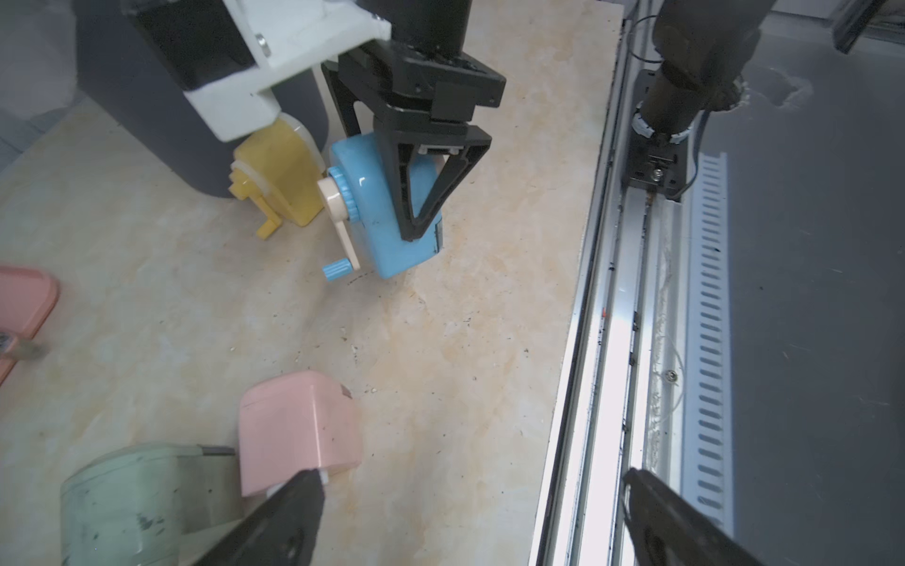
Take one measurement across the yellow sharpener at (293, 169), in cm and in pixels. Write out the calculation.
Actual span ~ 8.0 cm
Edge pixels: (245, 199), (320, 154)
Apparent span = sqrt((320 - 245)**2 + (199 - 154)**2) = 87 px
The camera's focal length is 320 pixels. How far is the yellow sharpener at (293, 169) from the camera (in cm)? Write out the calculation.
Depth = focal length * actual span / apparent span = 320 * 8.0 / 87 = 29.4 cm
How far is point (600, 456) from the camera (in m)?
0.259
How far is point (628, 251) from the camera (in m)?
0.336
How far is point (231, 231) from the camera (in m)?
0.341
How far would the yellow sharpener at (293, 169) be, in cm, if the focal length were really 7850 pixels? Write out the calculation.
Depth = focal length * actual span / apparent span = 7850 * 8.0 / 87 = 721.8 cm
